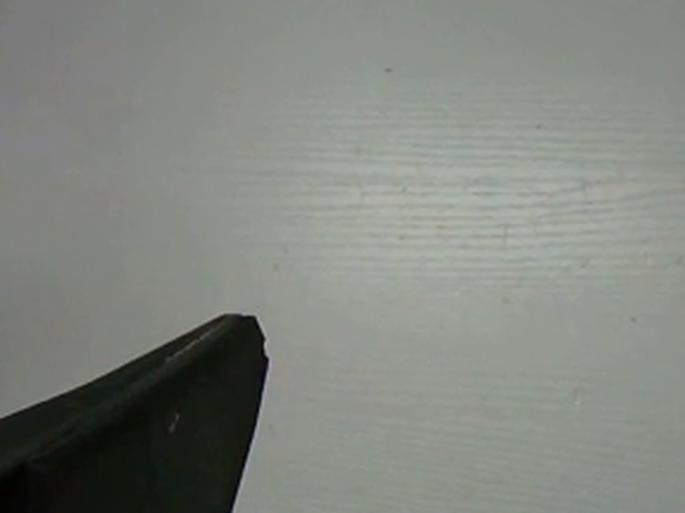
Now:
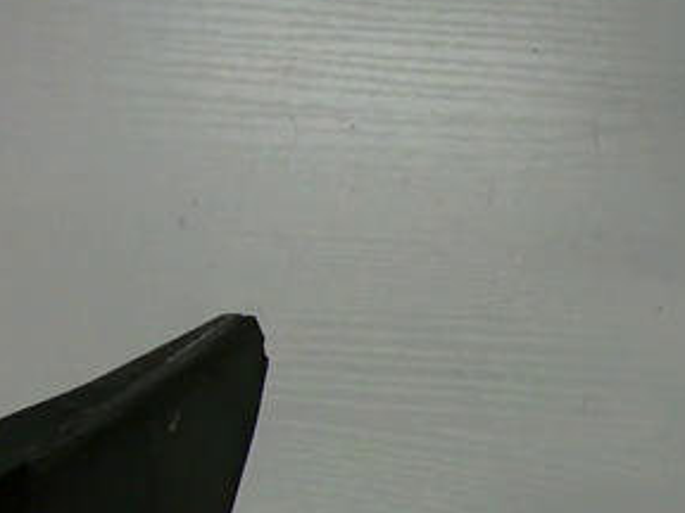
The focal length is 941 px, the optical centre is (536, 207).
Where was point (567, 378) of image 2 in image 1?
[563, 376]
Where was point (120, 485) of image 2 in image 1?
on the gripper
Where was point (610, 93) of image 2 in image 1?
[596, 156]
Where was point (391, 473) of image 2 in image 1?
[425, 456]
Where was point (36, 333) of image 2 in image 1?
hidden
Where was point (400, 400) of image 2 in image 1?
[434, 397]
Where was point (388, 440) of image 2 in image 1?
[424, 429]
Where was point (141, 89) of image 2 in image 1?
[251, 169]
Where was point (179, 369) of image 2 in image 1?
on the gripper
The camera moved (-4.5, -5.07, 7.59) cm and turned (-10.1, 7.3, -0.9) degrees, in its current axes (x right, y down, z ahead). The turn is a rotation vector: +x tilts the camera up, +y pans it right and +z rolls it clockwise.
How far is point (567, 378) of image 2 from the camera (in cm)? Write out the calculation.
Match in image 1: (563, 376)
Lens distortion: small
Without the rotation = (563, 376) rotated by (10.1, -7.3, 0.9) degrees = (442, 208)
Shift in y = 208 − 378 = -170 px
Pixels from centre = 208 − 207 = 1 px
Depth = (focal length × move down − pixels from centre × move ahead) ÷ shift = (941 × (-5.07) − 1 × 7.59) ÷ (-170) = (-4770.87 − 7.59) ÷ (-170) = -4778.46 ÷ (-170) = 28.1 cm
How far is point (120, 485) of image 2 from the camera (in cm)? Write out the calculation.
Match in image 1: it moves with the camera, so can't triangulate
Estimated depth ≈ 10.2 cm
